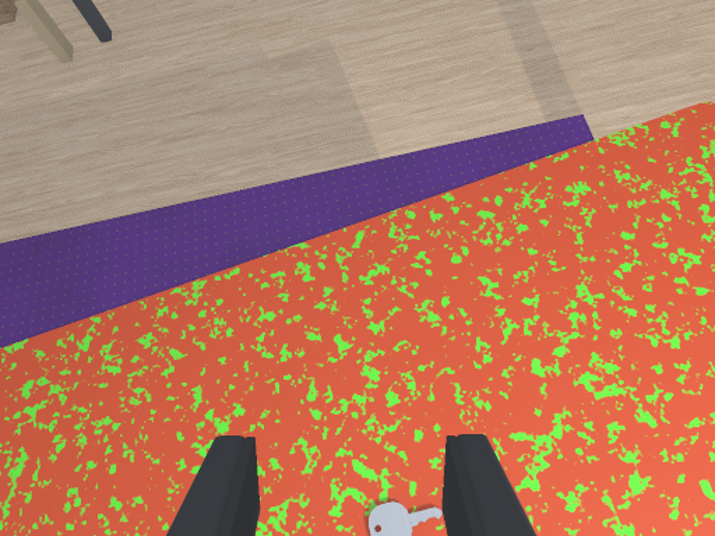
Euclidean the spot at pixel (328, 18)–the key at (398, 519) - 1843 mm
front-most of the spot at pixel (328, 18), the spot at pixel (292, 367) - The spot at pixel (292, 367)
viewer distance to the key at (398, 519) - 333 mm
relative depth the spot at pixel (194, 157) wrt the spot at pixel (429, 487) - 1371 mm
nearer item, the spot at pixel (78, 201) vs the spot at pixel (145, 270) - The spot at pixel (145, 270)
